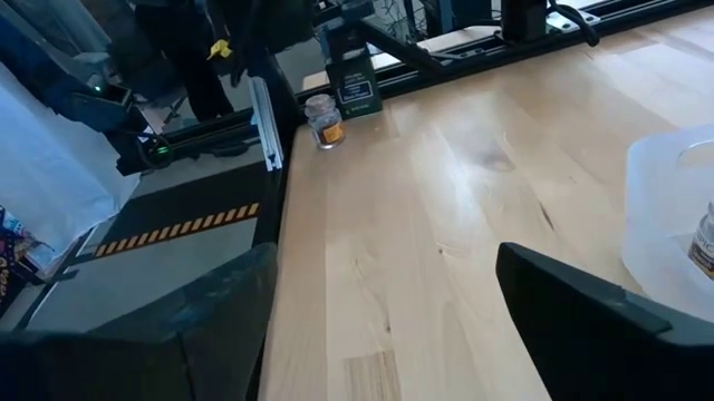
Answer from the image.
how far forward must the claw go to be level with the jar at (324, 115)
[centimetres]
34.5 cm
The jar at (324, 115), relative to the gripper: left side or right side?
Left
